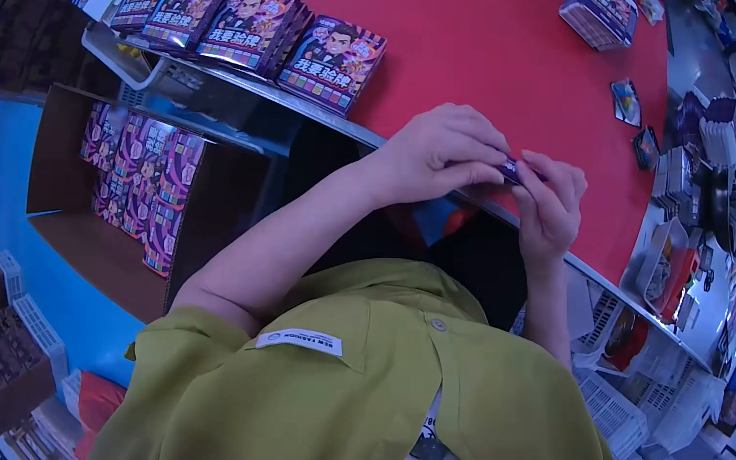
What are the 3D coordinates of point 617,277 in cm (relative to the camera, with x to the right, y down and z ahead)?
(42.2, 8.6, 36.9)

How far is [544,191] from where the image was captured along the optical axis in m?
0.23

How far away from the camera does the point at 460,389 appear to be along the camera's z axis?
0.18m

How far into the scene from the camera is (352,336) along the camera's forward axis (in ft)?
0.62

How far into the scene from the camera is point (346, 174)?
26.4 centimetres

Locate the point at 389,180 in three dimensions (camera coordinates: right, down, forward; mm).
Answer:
(17, -40, 237)

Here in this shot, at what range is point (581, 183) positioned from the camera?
23.1cm

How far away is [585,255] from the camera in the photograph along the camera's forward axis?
0.37 meters

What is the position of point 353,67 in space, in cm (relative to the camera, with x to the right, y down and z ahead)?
(-1.5, -16.9, 27.9)

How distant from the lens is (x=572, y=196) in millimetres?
226

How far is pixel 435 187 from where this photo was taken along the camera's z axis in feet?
0.76

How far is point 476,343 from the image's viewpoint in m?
0.21
